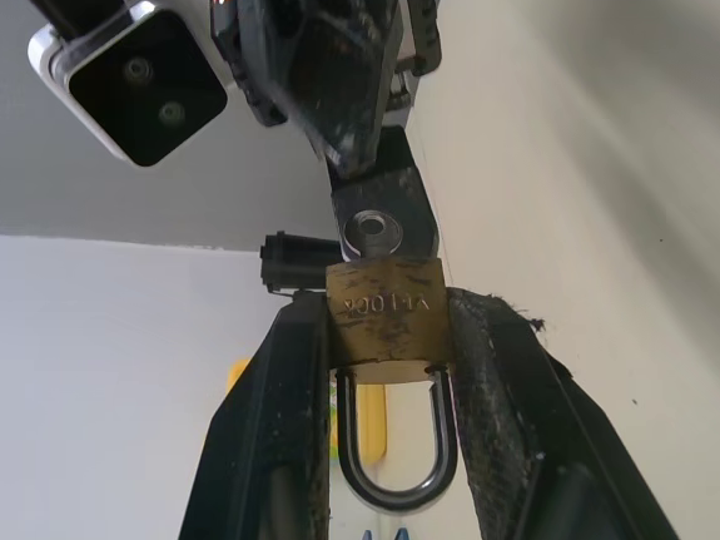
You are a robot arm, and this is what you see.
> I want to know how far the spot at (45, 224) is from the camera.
about 795 millimeters
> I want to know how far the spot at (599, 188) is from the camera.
about 239 millimeters
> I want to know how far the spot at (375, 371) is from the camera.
about 93 millimeters
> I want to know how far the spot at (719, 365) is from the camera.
about 167 millimeters
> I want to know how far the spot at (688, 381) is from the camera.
about 180 millimeters
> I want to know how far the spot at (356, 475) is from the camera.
about 98 millimeters
